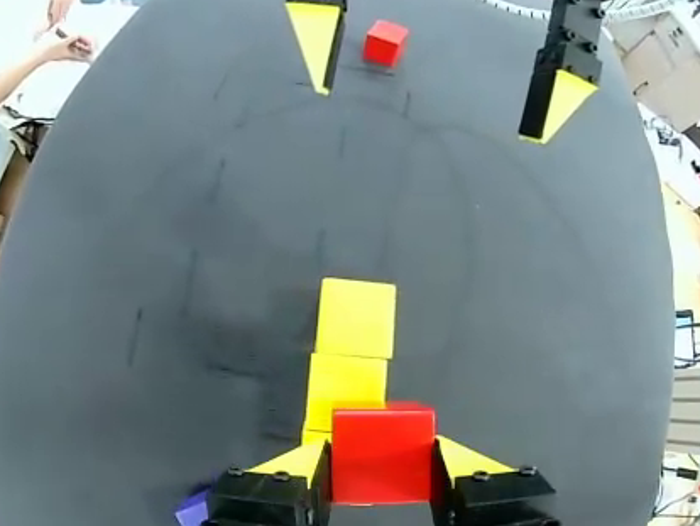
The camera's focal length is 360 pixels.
How far into the scene is the red cube at (384, 44), counting from the camera?
1. 251 millimetres 2. 150 millimetres
1
Can you estimate how wide the yellow cube at (357, 308) actually is?
1. 15 millimetres 2. 4 millimetres 3. 31 millimetres 4. 7 millimetres
3
Looking at this photo, what's the depth of the yellow cube at (357, 308)?
1. 144 millimetres 2. 524 millimetres 3. 275 millimetres 4. 998 millimetres
1
